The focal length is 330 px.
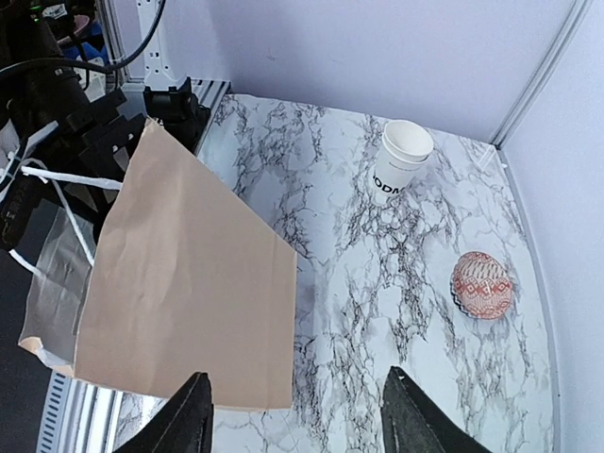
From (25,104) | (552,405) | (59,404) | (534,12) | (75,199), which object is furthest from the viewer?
(534,12)

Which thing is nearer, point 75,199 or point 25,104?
point 25,104

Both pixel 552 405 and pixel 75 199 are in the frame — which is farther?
pixel 552 405

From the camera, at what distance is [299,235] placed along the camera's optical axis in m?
0.529

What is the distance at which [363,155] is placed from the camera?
647mm

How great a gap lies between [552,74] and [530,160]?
22.2 cm

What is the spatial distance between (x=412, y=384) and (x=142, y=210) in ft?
0.611

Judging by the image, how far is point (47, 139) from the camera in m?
0.186

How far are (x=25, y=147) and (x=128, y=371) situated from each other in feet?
0.536

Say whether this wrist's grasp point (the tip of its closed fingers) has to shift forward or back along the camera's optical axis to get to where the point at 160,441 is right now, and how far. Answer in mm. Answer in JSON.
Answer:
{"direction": "back", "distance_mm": 37}

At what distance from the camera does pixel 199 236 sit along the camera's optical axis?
24.6 cm

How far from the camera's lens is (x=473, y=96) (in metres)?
0.680

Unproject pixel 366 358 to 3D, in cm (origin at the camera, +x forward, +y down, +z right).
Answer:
(43.0, 19.0, 10.3)

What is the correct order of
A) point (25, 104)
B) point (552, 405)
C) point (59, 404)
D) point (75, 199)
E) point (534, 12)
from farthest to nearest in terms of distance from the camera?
point (534, 12)
point (552, 405)
point (59, 404)
point (75, 199)
point (25, 104)

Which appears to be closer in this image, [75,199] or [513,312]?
[75,199]

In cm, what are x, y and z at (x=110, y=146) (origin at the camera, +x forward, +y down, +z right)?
(21.1, -5.8, -13.6)

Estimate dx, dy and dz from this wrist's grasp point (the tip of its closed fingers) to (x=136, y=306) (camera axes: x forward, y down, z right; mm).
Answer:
(88, -1, -99)

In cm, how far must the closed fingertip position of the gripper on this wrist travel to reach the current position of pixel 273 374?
24.6

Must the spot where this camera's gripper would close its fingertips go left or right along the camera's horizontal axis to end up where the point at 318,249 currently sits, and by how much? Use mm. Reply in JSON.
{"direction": "right", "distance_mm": 37}

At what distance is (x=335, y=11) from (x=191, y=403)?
2.311 feet

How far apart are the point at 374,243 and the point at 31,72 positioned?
514 millimetres

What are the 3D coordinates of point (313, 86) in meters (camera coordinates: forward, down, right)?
(0.733, -0.331, 0.047)

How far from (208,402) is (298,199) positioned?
1.603 ft

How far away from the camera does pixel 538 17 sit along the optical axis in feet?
1.544

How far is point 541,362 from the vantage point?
0.433 metres

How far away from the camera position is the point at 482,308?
46.9 cm

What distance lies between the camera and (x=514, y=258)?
54.9cm
